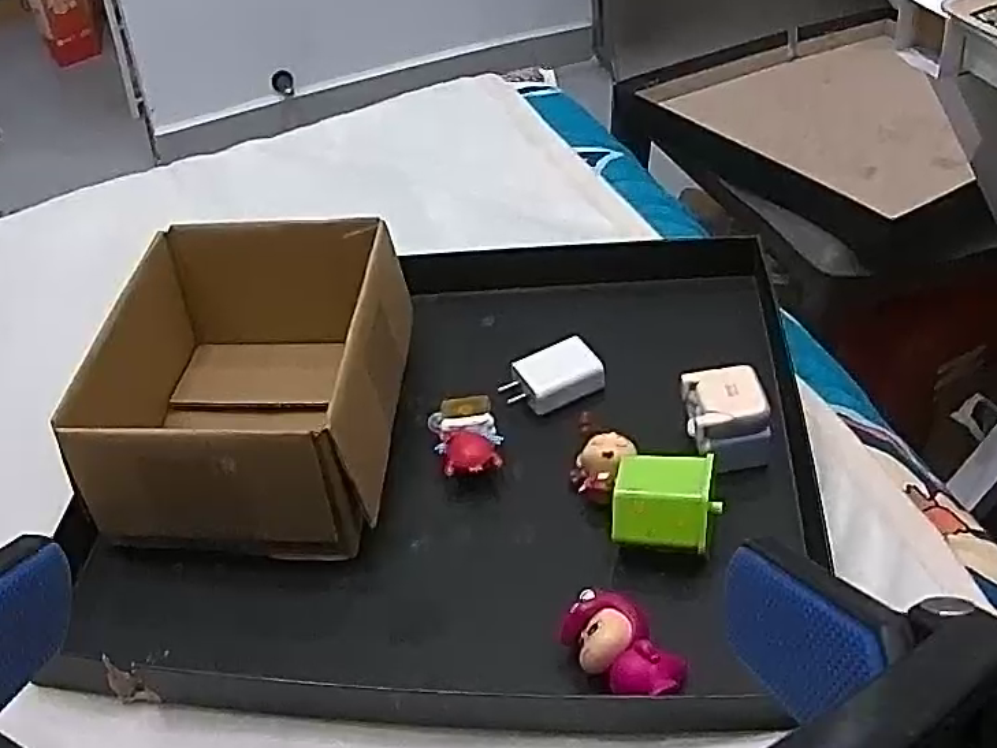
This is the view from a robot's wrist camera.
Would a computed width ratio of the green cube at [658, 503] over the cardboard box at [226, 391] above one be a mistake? yes
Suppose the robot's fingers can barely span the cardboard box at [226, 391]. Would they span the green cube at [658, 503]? yes
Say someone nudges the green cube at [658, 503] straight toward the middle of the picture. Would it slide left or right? left
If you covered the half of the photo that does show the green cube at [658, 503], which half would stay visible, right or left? left
